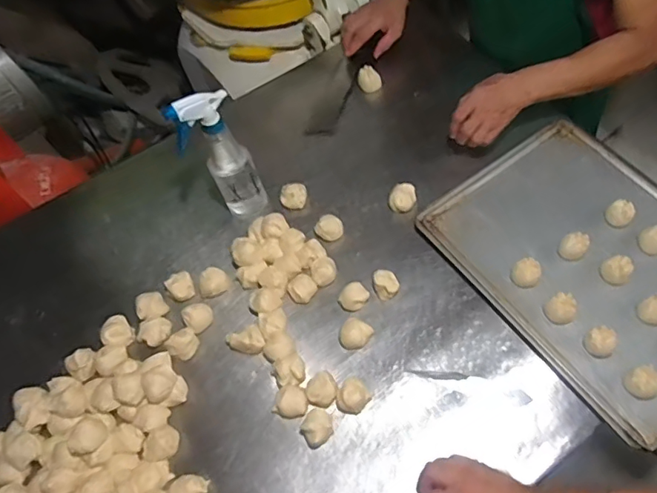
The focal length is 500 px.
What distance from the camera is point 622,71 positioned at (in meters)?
0.779

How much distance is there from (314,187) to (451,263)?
0.929 ft

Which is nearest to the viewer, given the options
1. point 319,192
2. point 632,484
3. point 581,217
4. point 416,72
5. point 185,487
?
point 632,484

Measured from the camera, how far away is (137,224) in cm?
91.4

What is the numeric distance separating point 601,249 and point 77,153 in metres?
1.616

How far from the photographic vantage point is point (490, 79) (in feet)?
2.721

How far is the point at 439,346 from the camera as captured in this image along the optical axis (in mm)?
721

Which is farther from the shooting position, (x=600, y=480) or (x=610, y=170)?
(x=610, y=170)

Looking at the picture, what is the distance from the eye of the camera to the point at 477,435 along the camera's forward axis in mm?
655

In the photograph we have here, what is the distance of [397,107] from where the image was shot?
98.0 centimetres

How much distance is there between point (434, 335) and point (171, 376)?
0.375m

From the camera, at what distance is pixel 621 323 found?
0.669m

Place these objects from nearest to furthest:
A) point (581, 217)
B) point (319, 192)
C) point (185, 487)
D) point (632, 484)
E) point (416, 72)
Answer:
point (632, 484) < point (185, 487) < point (581, 217) < point (319, 192) < point (416, 72)

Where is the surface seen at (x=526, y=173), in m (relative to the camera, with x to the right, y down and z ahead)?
(0.339, -0.124, 0.823)

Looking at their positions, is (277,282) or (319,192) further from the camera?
(319,192)

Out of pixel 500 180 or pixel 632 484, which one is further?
pixel 500 180

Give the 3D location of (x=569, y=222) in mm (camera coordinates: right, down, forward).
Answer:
(387, -39, 763)

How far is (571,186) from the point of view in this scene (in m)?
0.800

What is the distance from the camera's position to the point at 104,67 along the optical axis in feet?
5.911

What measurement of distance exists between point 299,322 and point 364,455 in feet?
0.706

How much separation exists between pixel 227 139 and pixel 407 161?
30.9 centimetres

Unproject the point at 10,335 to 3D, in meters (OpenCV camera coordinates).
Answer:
(-0.480, 0.139, 0.828)

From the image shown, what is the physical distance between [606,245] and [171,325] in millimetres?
676
